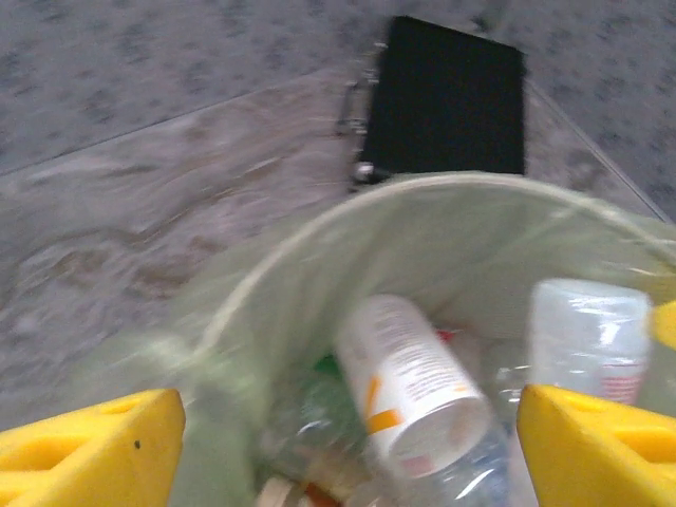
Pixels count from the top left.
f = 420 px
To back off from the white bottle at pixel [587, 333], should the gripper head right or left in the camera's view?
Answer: left
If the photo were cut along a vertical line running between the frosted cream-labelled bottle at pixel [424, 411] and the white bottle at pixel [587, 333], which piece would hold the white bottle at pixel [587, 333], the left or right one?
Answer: right
